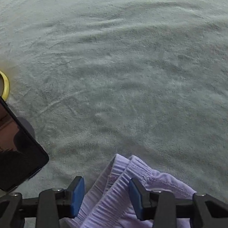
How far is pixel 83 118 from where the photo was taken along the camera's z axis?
230 mm

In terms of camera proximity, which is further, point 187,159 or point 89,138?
point 89,138

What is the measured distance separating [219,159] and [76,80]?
0.20 meters

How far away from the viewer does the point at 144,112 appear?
0.724ft

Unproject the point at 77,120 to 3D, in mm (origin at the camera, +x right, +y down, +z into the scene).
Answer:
(-43, 8, 231)

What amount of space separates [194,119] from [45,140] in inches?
7.03

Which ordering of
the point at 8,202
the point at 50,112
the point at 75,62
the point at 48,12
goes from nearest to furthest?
the point at 8,202 → the point at 50,112 → the point at 75,62 → the point at 48,12

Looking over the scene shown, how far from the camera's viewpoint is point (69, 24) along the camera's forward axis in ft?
1.05

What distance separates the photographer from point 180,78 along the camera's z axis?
23.6 centimetres

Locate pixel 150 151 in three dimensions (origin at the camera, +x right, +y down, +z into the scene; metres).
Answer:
(0.038, 0.039, 0.199)

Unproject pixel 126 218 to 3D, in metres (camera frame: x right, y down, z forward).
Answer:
(0.011, 0.083, 0.143)

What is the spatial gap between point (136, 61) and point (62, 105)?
113 mm

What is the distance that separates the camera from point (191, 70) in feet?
0.78

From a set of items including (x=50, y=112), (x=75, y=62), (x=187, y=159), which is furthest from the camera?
(x=75, y=62)

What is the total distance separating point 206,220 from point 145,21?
301 mm

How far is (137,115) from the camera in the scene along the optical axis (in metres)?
0.22

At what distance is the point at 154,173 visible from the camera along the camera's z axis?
0.15 metres

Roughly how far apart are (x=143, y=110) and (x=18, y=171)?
16.1 cm

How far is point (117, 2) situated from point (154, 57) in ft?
0.53

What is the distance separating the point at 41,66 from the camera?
283 mm

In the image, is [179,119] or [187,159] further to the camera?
[179,119]

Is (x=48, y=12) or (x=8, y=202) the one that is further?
(x=48, y=12)

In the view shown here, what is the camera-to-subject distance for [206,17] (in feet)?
0.93
